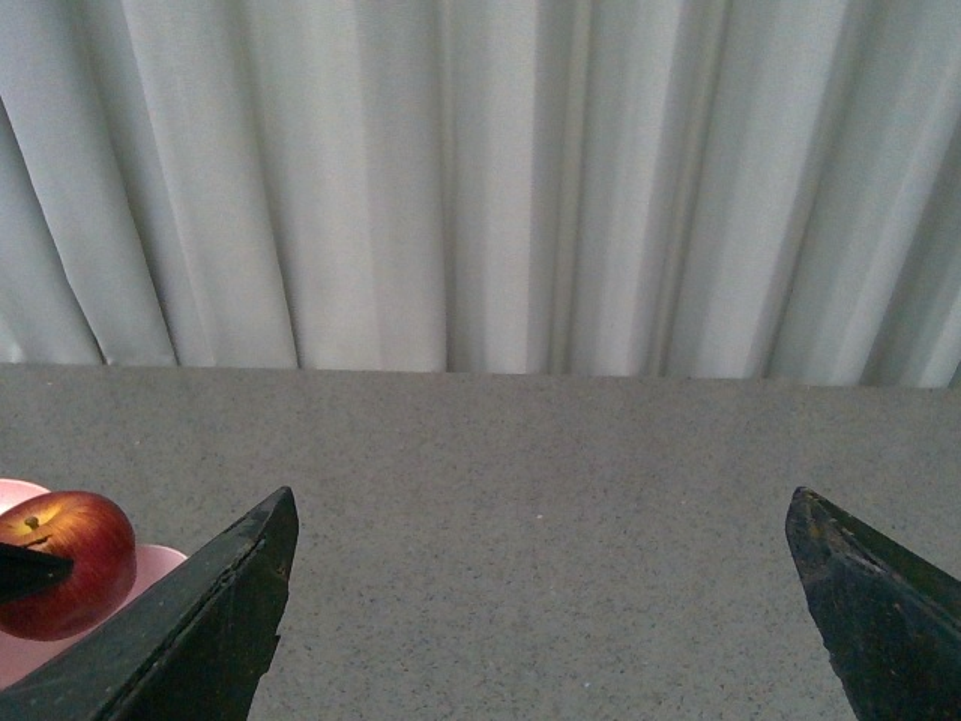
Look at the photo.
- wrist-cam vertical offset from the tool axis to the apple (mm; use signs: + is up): -141
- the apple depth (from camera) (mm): 287
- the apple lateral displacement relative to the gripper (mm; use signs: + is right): -202
